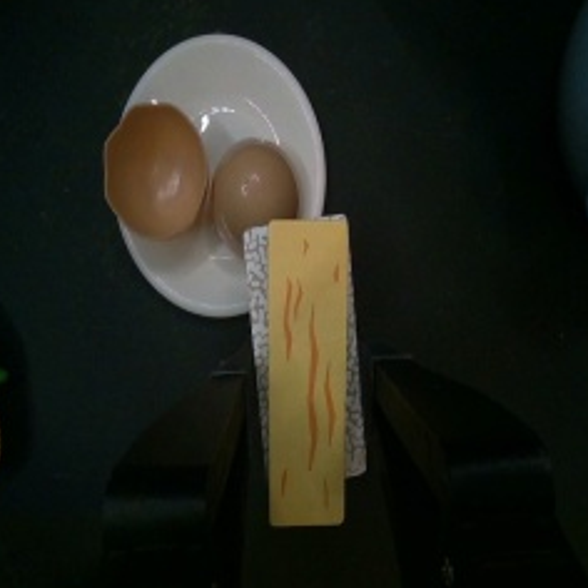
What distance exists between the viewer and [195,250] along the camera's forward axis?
19.8 centimetres

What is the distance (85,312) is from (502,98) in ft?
0.800

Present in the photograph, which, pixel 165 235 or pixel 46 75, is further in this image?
pixel 46 75

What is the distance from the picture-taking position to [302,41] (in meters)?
0.211

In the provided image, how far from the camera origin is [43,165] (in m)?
0.208

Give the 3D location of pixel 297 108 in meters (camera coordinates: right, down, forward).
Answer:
(0.002, -0.069, 0.192)

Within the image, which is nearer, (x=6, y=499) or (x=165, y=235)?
(x=165, y=235)

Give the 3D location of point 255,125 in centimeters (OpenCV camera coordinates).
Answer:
(-1.9, -6.4, 19.6)

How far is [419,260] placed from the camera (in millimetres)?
213

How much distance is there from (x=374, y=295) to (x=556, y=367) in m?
0.107

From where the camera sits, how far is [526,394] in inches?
8.48

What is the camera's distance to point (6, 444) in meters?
0.210

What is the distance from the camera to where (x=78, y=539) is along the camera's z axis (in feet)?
0.695

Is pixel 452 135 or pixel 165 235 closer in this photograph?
pixel 165 235

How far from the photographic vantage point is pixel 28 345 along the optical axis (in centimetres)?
21.0

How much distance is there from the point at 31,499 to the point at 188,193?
6.50 inches

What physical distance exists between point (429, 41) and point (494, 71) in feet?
0.124

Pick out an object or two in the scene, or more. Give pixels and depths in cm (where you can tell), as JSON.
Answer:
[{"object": "white plate", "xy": [158, 73], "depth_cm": 19.0}, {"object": "egg sushi", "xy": [310, 372]}]
